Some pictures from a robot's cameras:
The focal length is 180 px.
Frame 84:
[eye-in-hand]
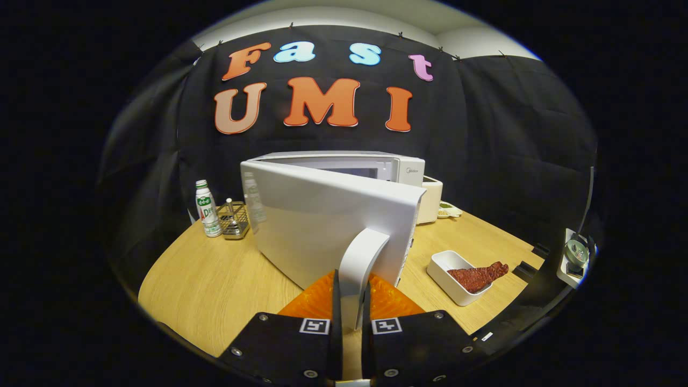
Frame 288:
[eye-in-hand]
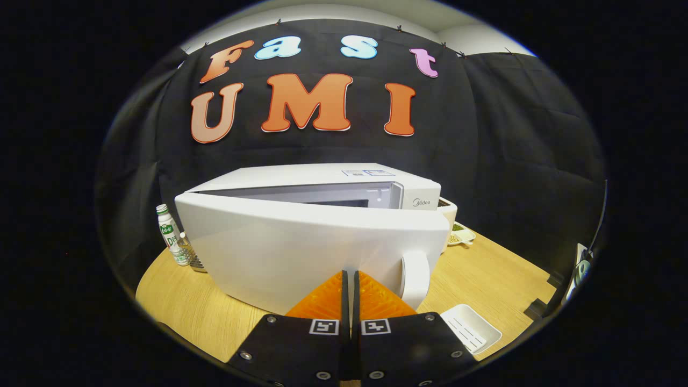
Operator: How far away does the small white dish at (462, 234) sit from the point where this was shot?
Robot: 48.9 cm
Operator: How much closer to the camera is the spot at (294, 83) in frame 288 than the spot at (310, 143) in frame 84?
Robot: 23.9 cm
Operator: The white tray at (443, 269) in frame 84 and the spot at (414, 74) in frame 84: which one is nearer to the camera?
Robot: the white tray at (443, 269) in frame 84
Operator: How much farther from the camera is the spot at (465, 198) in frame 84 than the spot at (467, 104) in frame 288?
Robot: 34.5 cm
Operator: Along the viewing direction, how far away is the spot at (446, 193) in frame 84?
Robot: 98.3 cm
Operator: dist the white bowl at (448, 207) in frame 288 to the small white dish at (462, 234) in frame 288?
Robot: 22.0 cm
